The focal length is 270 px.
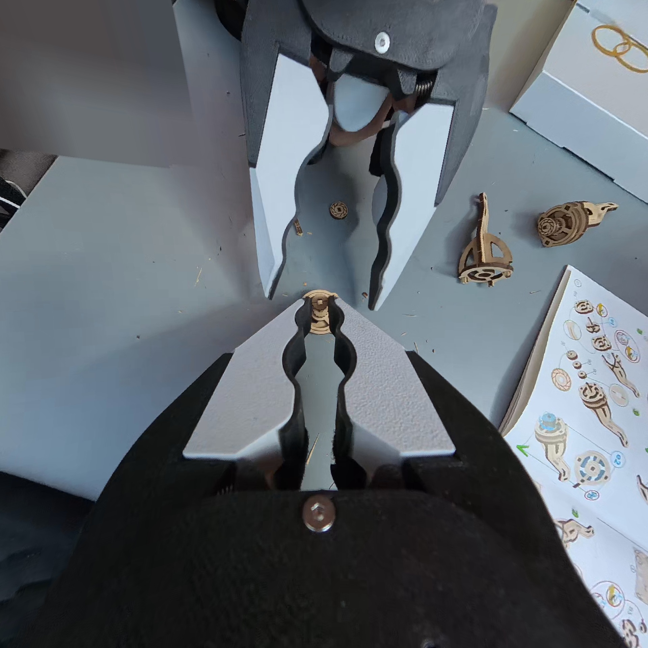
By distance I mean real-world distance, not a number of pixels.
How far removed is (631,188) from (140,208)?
1.291 feet

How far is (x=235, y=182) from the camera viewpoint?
0.191 metres

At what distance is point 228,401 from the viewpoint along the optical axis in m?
0.077

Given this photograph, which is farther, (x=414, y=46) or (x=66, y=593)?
(x=414, y=46)

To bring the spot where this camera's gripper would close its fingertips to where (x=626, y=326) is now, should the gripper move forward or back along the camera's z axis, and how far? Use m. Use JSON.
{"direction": "forward", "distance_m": 0.053}

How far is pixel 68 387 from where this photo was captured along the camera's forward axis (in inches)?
5.98

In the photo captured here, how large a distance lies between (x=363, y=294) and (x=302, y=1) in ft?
0.442

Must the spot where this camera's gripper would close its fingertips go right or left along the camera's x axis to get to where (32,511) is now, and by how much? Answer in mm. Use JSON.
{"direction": "left", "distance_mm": 134}

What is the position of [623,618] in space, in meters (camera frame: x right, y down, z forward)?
(0.173, 0.170, 0.157)

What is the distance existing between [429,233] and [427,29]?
11.7 cm

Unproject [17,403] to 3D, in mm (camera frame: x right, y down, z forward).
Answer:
(-165, 43, 147)

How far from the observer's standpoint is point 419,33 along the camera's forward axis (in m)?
0.104

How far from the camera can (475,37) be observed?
110mm

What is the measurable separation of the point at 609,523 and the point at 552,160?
0.907ft

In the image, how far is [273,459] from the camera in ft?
0.231

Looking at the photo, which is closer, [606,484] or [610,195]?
[606,484]

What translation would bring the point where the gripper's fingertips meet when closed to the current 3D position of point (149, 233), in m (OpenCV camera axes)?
(-0.111, -0.045, 0.023)

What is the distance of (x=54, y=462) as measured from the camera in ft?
0.471

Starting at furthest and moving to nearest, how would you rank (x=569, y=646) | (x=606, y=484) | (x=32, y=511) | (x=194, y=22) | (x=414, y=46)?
1. (x=194, y=22)
2. (x=606, y=484)
3. (x=32, y=511)
4. (x=414, y=46)
5. (x=569, y=646)

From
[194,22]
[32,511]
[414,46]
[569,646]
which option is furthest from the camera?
[194,22]

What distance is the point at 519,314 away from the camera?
0.657 feet

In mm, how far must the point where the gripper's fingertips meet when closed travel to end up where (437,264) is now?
102

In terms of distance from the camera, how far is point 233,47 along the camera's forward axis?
21.5 cm

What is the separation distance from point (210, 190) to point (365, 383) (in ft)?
0.582

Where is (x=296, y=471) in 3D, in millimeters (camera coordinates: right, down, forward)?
(-16, 86, 158)

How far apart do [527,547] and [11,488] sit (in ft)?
0.684

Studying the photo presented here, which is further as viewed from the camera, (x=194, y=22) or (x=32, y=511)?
(x=194, y=22)
